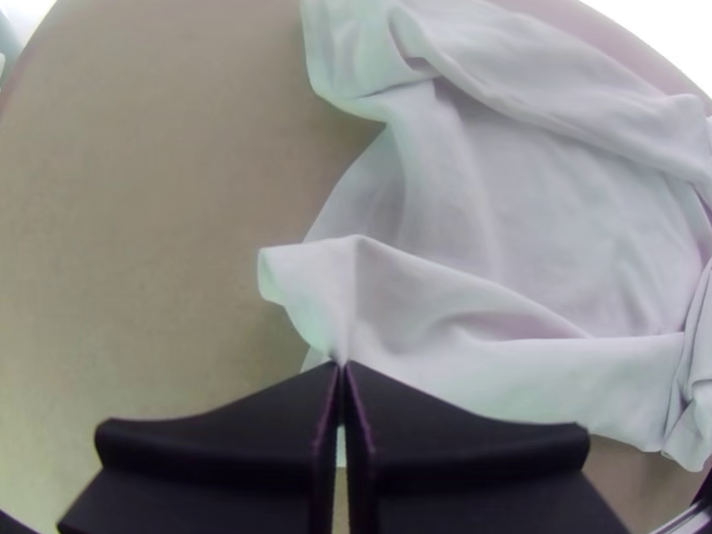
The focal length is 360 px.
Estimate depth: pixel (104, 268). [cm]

15.0 cm

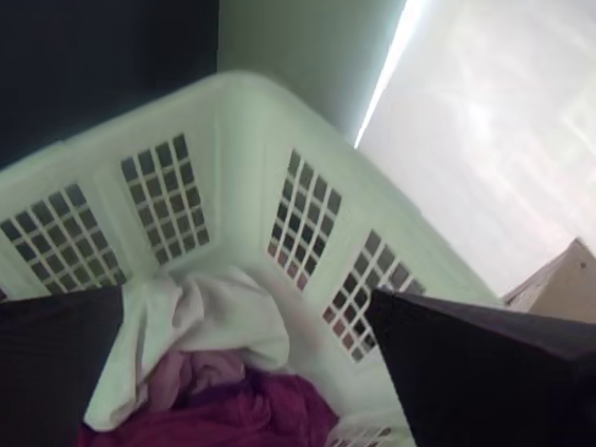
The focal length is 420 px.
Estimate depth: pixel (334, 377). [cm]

48.5 cm

